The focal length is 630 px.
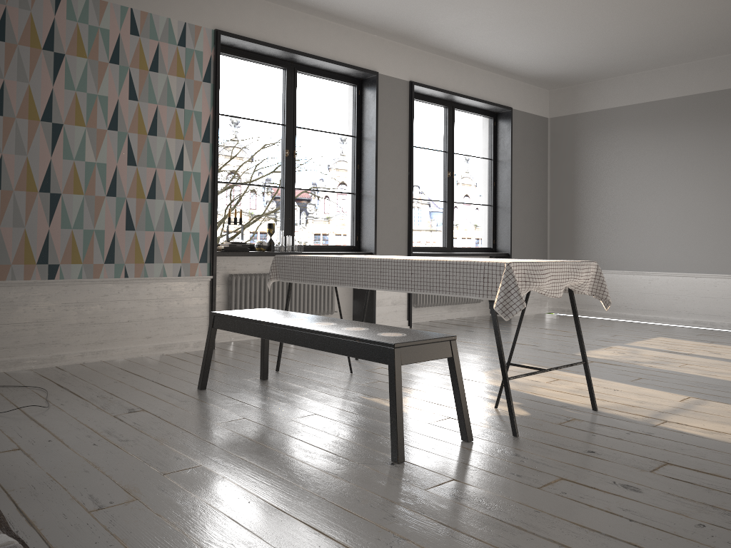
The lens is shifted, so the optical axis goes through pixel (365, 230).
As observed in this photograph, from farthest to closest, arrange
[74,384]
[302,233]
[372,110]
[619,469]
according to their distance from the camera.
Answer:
[302,233]
[372,110]
[74,384]
[619,469]

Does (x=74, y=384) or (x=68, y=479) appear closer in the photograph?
(x=68, y=479)

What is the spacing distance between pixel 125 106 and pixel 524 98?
5224 millimetres

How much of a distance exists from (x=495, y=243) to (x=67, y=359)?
17.3 ft

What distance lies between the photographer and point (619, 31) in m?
6.20

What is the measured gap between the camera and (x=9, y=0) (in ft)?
13.8

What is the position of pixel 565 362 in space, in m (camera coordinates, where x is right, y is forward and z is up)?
(1.49, 4.71, -0.99)

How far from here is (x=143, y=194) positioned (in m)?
4.80

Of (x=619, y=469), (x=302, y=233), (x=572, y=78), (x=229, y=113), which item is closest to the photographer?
(x=619, y=469)

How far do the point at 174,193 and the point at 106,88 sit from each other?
0.91 meters

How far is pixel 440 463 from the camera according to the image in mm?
2473

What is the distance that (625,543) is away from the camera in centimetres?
182

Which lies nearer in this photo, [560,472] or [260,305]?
[560,472]

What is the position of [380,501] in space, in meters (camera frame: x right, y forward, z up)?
(0.05, 2.10, -0.90)

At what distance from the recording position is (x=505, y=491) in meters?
2.20

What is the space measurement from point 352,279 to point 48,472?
1.80 meters

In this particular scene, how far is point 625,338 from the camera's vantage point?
6.05 m

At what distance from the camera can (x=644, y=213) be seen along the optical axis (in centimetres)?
754

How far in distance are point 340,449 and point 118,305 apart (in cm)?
269

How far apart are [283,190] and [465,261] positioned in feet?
10.5

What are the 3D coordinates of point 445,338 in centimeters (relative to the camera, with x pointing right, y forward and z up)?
(35, 275, -47)

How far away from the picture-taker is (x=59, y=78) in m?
4.41

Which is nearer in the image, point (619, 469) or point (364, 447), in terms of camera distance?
point (619, 469)
